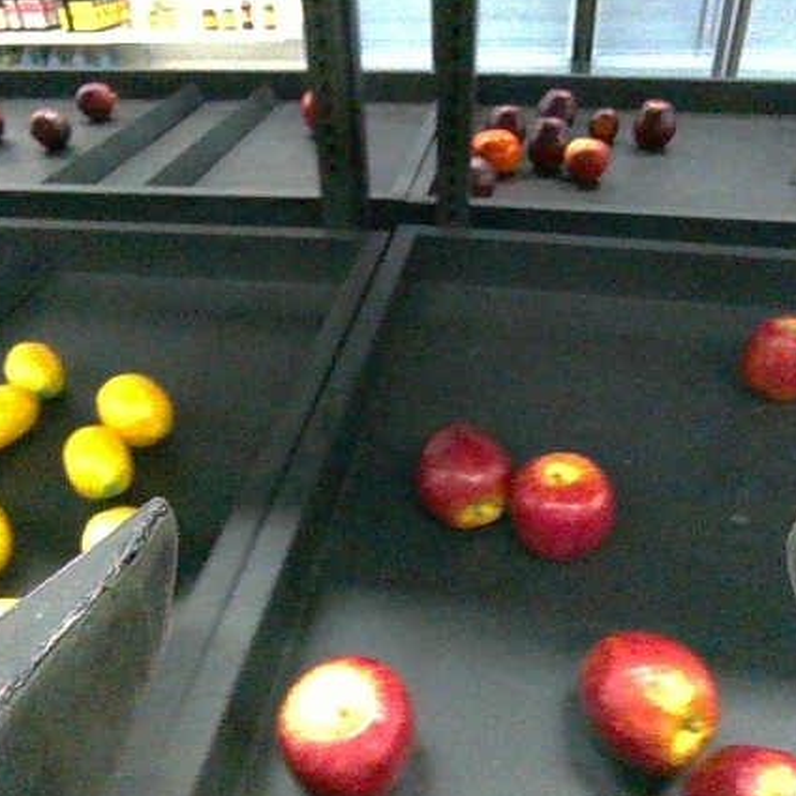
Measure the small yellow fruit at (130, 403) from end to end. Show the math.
True size ≈ 7.8 cm
Endpoints: (108, 381), (164, 437)
Apparent size = √((164 − 108)² + (437 − 381)²) = 79 px
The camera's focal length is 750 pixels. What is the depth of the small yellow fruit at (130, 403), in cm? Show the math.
Distance from the camera = focal length × true size / apparent size = 750 × 7.8 / 79 = 74.1 cm
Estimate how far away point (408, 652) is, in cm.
53.9
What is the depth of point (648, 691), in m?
0.438
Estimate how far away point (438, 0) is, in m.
0.824
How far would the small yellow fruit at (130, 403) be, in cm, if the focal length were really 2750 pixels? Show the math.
Distance from the camera = focal length × true size / apparent size = 2750 × 7.8 / 79 = 271.5 cm
